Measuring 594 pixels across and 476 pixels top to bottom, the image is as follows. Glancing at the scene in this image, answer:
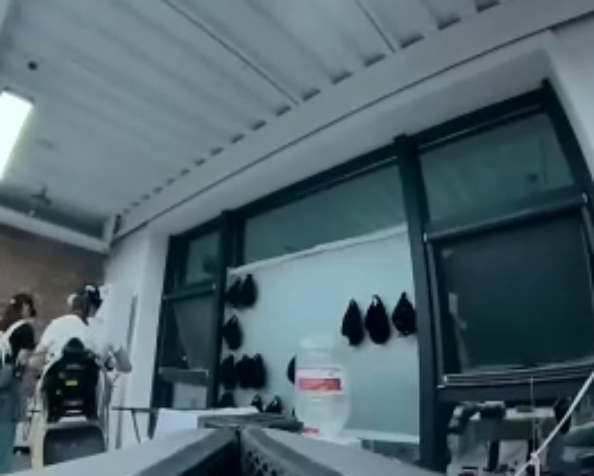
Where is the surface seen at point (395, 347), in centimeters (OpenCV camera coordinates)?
(64.8, 69.8, 215.9)

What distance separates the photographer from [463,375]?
1827 mm

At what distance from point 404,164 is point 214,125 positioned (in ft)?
5.436

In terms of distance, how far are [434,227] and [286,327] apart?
135.4cm

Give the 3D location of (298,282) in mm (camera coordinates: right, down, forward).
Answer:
(14, 365, 2835)

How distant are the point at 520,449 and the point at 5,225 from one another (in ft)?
18.440

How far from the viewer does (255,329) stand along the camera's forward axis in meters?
2.936

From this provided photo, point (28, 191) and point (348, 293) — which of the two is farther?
point (28, 191)

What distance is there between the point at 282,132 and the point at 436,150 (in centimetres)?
123.3

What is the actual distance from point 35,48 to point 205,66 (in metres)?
1.278

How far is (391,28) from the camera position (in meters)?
2.156

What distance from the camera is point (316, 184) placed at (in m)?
3.079

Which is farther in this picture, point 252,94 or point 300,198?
point 300,198

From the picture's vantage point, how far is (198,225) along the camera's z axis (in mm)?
4067

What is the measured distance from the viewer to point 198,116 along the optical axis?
2845 millimetres

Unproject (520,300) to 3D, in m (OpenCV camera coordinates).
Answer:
(1.314, 0.343, 1.876)

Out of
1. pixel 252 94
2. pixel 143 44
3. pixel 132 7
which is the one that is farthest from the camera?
pixel 252 94

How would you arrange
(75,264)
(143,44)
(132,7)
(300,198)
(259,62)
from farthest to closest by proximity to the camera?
(75,264) → (300,198) → (259,62) → (143,44) → (132,7)

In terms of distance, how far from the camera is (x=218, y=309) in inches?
126.46

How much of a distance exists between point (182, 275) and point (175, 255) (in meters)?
0.308

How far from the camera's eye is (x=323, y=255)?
276.3 cm

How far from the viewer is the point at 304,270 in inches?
111.22

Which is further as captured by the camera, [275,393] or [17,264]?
[17,264]
